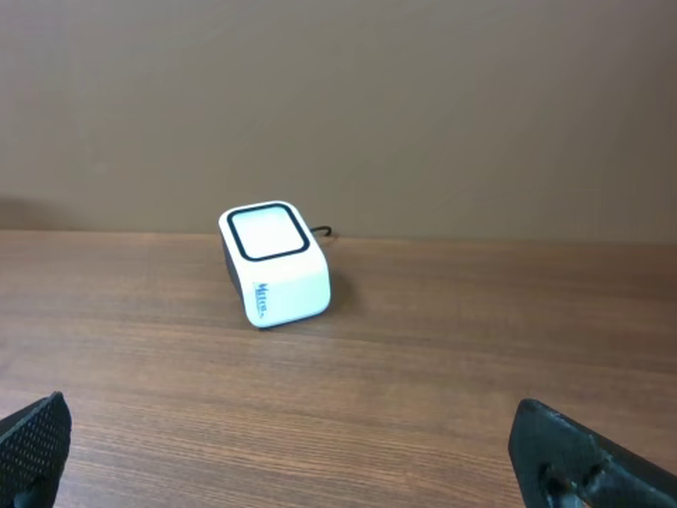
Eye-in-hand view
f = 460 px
the depth at point (x=222, y=105), in millimeters? Reply in plain English.
About 583 millimeters from the camera.

How far from the camera would you say point (x=186, y=264) is, in millimeters? Reply in plain English.
Somewhere near 583 millimeters.

how much behind point (x=298, y=336) is point (x=93, y=126)
(Unit: millimeters) Reply in plain English.
Close to 179 millimeters.

what is distance of point (x=154, y=230) to the camera
(Unit: millimeters) Reply in plain English.
It's roughly 683 millimeters from the lens.

distance camera point (x=226, y=445)
(Unit: millimeters) Reply in plain English.
321 millimeters or so.

What distance separates point (x=222, y=105) from point (x=154, y=230), in millimeters? Reply in plain English.
I'd say 229 millimeters.

